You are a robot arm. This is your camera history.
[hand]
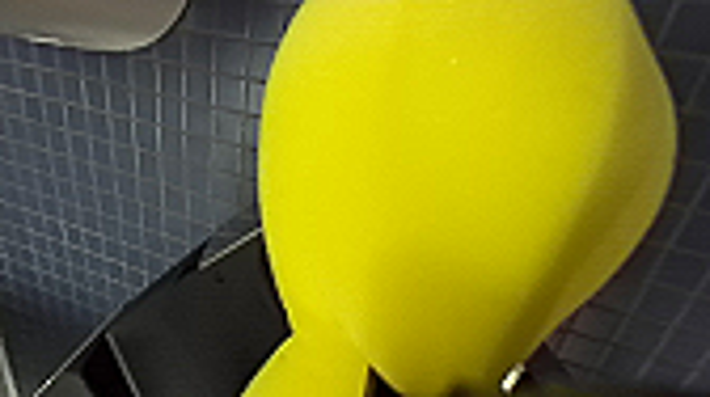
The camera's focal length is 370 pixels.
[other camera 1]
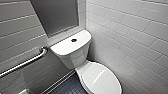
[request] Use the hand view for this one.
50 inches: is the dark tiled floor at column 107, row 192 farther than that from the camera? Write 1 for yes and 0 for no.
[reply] 0
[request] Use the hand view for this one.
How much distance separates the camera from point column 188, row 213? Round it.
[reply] Along the camera's viewing axis, point column 188, row 213 is 24 inches out.
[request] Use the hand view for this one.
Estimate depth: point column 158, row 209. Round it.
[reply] Point column 158, row 209 has a depth from the camera of 25 inches.
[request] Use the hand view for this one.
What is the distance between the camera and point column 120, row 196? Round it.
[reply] In camera coordinates, point column 120, row 196 has a depth of 25 inches.
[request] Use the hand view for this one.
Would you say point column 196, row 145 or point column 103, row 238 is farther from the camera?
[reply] Looking at point column 196, row 145 and point column 103, row 238, the one further back is point column 103, row 238.
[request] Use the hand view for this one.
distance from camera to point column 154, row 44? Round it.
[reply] The camera is separated from point column 154, row 44 by 20 inches.
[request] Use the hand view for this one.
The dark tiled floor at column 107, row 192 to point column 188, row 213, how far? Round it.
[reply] The distance separating the dark tiled floor at column 107, row 192 and point column 188, row 213 is roughly 7 inches.
